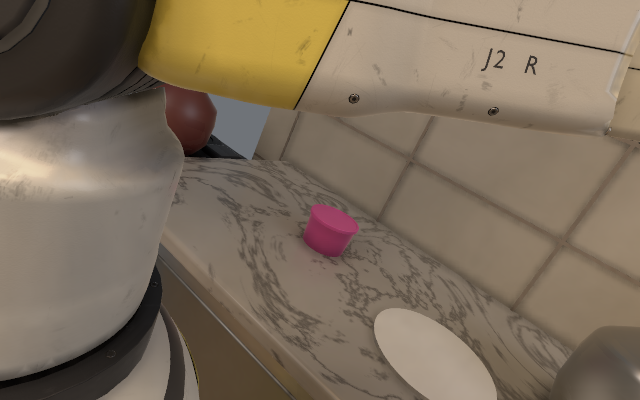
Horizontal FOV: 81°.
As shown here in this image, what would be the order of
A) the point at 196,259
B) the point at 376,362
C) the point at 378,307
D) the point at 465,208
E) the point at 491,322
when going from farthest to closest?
the point at 465,208
the point at 491,322
the point at 378,307
the point at 196,259
the point at 376,362

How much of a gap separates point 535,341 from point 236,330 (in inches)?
31.24

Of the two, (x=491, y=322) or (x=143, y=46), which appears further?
(x=491, y=322)

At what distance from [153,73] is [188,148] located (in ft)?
3.709

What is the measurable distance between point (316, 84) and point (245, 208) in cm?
87.9

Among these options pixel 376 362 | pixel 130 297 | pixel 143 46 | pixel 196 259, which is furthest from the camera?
pixel 196 259

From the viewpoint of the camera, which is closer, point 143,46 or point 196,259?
point 143,46

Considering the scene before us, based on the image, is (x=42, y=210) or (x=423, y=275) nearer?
(x=42, y=210)

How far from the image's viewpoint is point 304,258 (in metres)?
0.885

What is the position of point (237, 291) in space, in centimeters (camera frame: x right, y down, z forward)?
(-14.9, 16.5, 67.5)

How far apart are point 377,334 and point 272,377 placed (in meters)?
0.213

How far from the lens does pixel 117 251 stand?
171 millimetres

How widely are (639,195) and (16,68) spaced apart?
1.229m

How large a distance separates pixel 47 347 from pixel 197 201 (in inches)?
30.53

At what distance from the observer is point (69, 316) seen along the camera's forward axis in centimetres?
16.6

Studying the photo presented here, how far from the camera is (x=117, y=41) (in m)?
0.122

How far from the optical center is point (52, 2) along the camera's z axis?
11.2cm

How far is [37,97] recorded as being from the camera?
4.86 inches

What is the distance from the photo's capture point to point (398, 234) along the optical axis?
1308 mm

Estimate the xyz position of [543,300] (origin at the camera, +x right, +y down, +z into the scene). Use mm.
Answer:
(645, 290, 1079)

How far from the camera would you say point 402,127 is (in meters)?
1.276

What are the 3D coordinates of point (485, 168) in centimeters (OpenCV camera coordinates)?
(50.5, -9.6, 114.1)

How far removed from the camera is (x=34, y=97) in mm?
123
